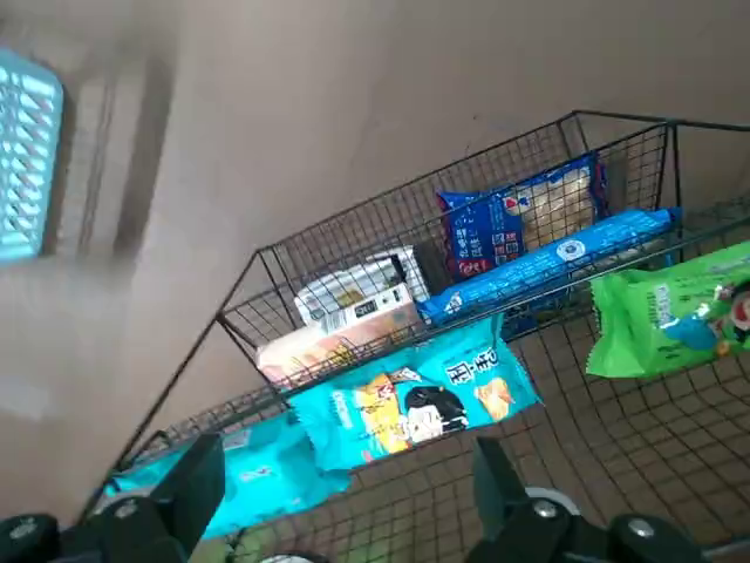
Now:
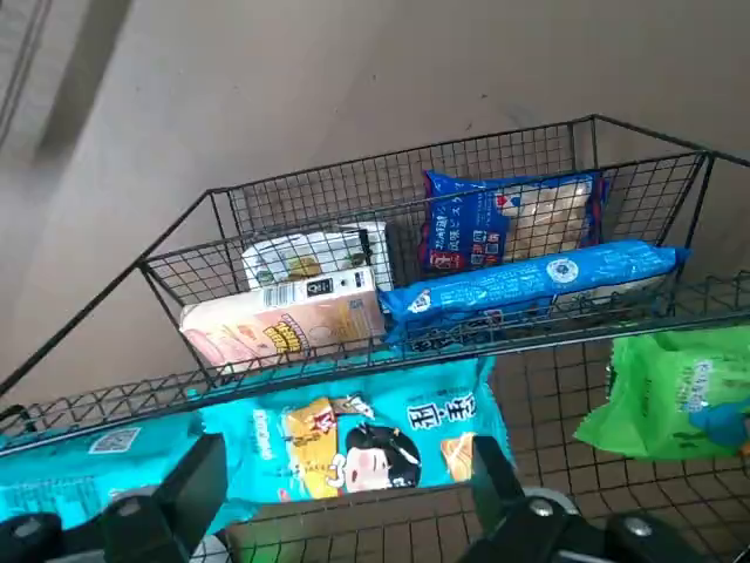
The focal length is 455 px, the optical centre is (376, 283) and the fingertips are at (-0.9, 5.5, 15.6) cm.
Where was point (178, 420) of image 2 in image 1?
[278, 417]
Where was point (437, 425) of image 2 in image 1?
[471, 378]
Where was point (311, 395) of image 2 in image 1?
[372, 373]
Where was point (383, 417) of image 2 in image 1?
[429, 379]
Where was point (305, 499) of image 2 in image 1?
[383, 455]
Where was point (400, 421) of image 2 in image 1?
[442, 380]
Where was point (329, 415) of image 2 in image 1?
[388, 385]
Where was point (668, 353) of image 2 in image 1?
[631, 285]
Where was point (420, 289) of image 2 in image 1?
[451, 293]
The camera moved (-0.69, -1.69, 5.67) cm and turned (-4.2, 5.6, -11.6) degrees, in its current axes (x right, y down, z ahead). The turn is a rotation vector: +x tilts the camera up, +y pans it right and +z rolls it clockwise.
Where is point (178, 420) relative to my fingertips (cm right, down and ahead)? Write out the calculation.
Same point in image 1: (278, 417)
Lens distortion: small
With the camera's turn undone = (278, 417) rotated by (4.2, -5.6, 11.6) degrees = (211, 358)
Parallax in y = 358 - 420 = -62 px
Pixels from centre = 358 - 283 = 75 px
Depth = (focal length * move down - pixels from centre * move ahead) / parallax = (455 * (-1.69) - 75 * 5.67) / (-62) = (-768.95 - 425.25) / (-62) = -1194.2 / (-62) = 19.3 cm
Right of the camera = (x - centre x) * depth / focal length = (178 - 376) * 19.3 / 455 = -8.4 cm
Down from the camera = (y - centre y) * depth / focal length = (420 - 283) * 19.3 / 455 = 5.8 cm
Offset = (right, down, depth) - fingertips = (-8.4, 5.8, 19.3) - (-0.9, 5.5, 15.6) = (-7.5, 0.3, 3.7) cm
Would closing now pinch that exact spot? no
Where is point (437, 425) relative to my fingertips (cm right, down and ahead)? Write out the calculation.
Same point in image 1: (471, 378)
Lens distortion: small
With the camera's turn undone = (471, 378) rotated by (4.2, -5.6, 11.6) degrees = (408, 355)
Parallax in y = 355 - 425 = -70 px
Pixels from centre = 355 - 283 = 72 px
Depth = (focal length * move down - pixels from centre * move ahead) / parallax = (455 * (-1.69) - 72 * 5.67) / (-70) = (-768.95 - 408.24) / (-70) = -1177.19 / (-70) = 16.8 cm
Right of the camera = (x - centre x) * depth / focal length = (437 - 376) * 16.8 / 455 = 2.3 cm
Down from the camera = (y - centre y) * depth / focal length = (425 - 283) * 16.8 / 455 = 5.2 cm
Offset = (right, down, depth) - fingertips = (2.3, 5.2, 16.8) - (-0.9, 5.5, 15.6) = (3.2, -0.3, 1.2) cm
Would closing now pinch that exact spot? maybe
